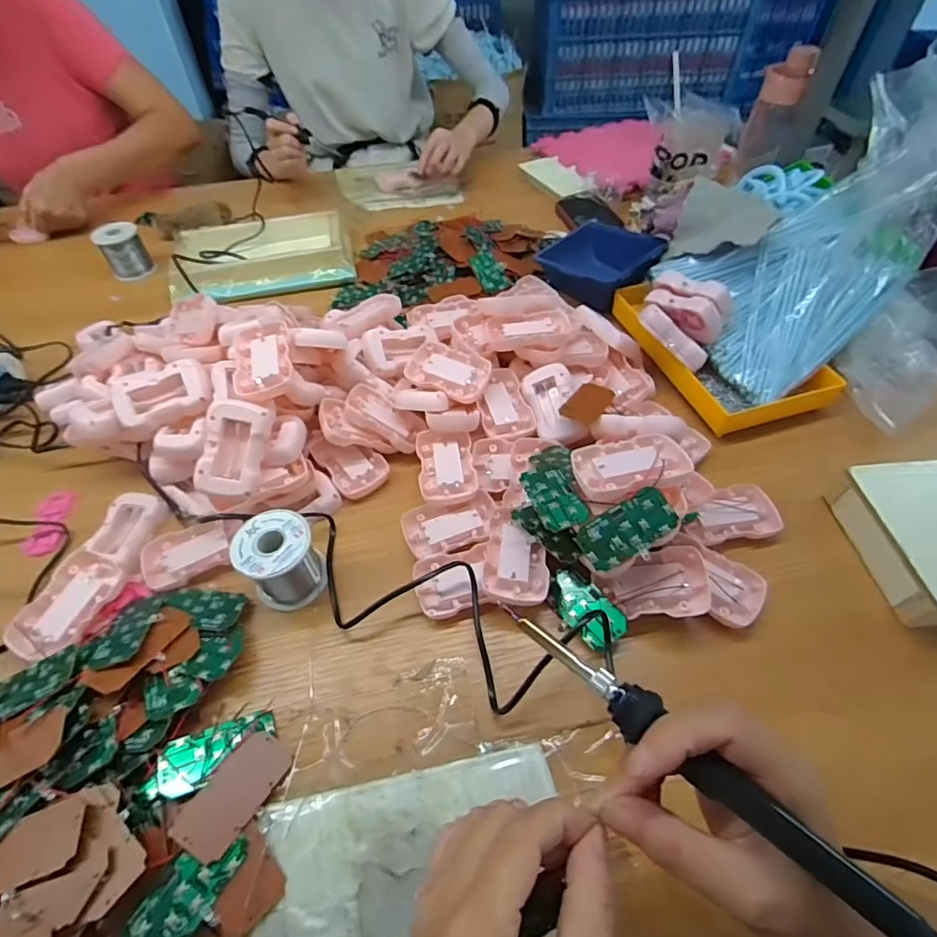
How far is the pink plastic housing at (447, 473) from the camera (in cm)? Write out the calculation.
Opposite edges: (448, 433), (448, 505)
True size ≈ 7.0 cm
Size in pixels = 505 - 433 = 72 px
Focal length ≈ 500 px
Distance = focal length · true size / size in pixels = 500 · 7.0 / 72 = 48.6 cm
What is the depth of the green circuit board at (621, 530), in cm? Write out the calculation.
Opposite edges: (583, 557), (672, 506)
True size ≈ 7.7 cm
Size in pixels = √((672 - 583)² + (557 - 506)²) = 103 px
Distance = focal length · true size / size in pixels = 500 · 7.7 / 103 = 37.4 cm
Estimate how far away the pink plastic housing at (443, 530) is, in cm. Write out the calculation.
Opposite edges: (402, 529), (496, 507)
True size ≈ 9.0 cm
Size in pixels = √((496 - 402)² + (529 - 507)²) = 97 px
Distance = focal length · true size / size in pixels = 500 · 9.0 / 97 = 46.4 cm
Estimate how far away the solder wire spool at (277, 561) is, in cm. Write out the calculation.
Opposite edges: (277, 509), (278, 610)
True size ≈ 8.5 cm
Size in pixels = √((278 - 277)² + (610 - 509)²) = 101 px
Distance = focal length · true size / size in pixels = 500 · 8.5 / 101 = 42.1 cm
